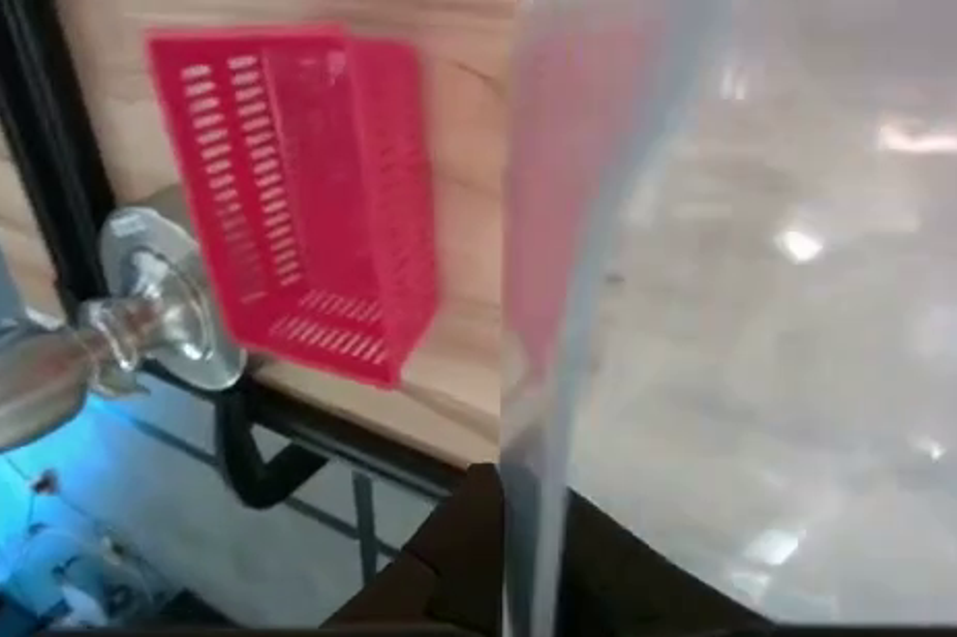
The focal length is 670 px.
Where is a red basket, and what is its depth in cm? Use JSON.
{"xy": [294, 116], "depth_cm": 33.2}
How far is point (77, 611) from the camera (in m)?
4.022
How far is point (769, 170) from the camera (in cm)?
23.4
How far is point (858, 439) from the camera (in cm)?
26.5
